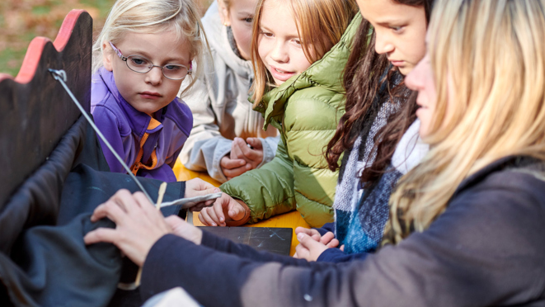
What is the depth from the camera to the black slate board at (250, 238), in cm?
226.8
